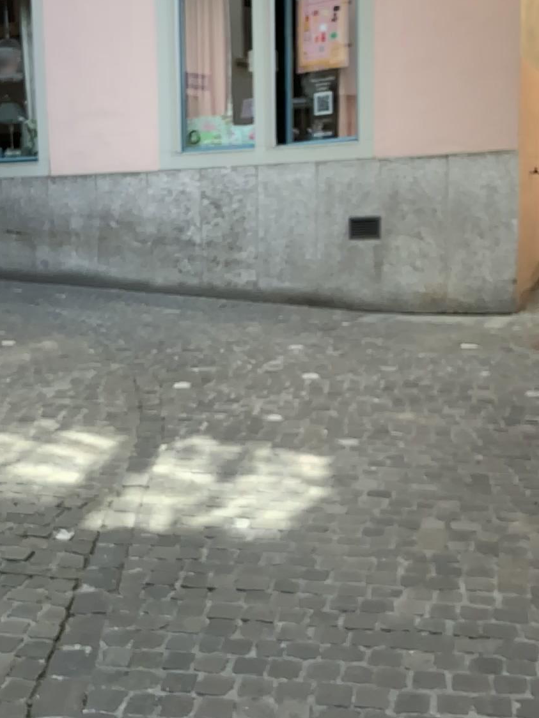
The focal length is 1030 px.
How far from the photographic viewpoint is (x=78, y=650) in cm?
288

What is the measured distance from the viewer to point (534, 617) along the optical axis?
9.88 ft

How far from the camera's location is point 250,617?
3.07m

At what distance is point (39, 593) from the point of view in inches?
128

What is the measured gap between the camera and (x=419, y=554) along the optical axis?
3483 mm

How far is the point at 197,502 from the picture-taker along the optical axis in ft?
13.3

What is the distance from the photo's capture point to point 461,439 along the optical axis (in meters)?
4.76

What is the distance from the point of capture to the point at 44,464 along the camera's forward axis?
4.50 m

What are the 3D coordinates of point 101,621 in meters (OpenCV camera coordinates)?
(-0.50, 0.78, 3.05)

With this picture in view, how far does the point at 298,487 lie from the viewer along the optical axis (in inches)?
165
